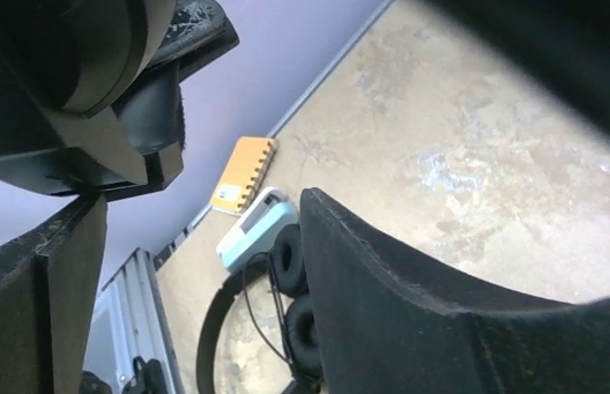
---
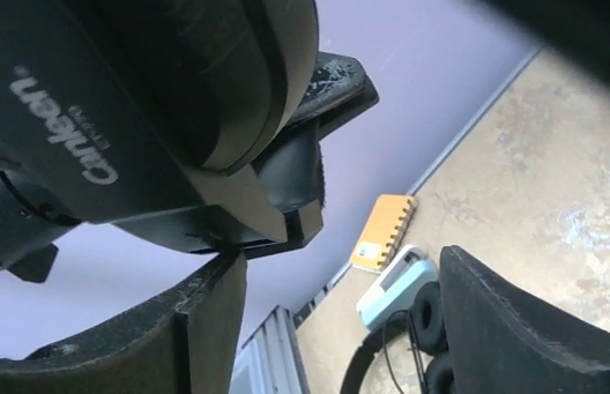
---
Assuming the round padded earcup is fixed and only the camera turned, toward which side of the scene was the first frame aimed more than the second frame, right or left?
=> right
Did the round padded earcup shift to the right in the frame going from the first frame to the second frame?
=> yes
